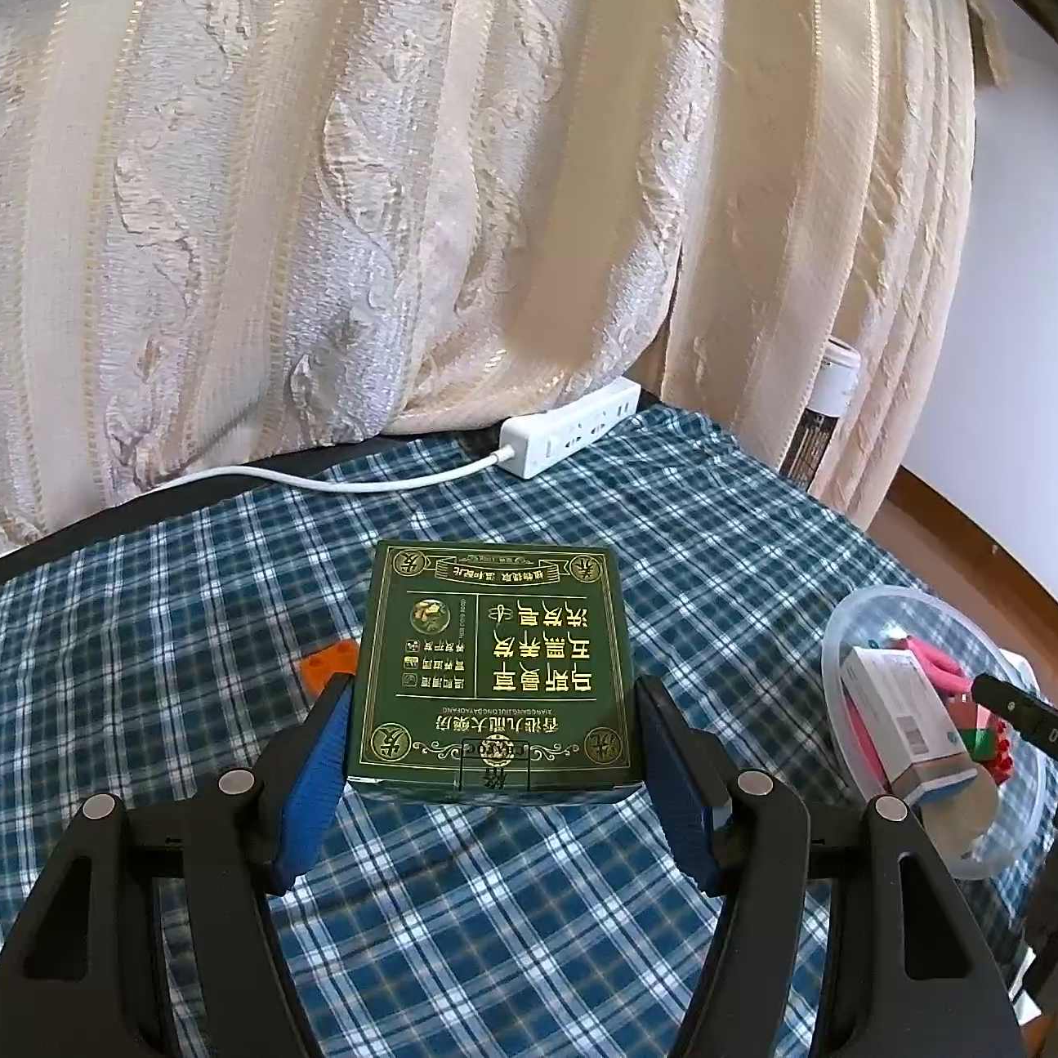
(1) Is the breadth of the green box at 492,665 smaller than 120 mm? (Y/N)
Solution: Y
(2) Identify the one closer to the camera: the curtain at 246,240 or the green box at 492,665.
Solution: the green box
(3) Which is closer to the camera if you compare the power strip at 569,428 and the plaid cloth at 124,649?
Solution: the plaid cloth
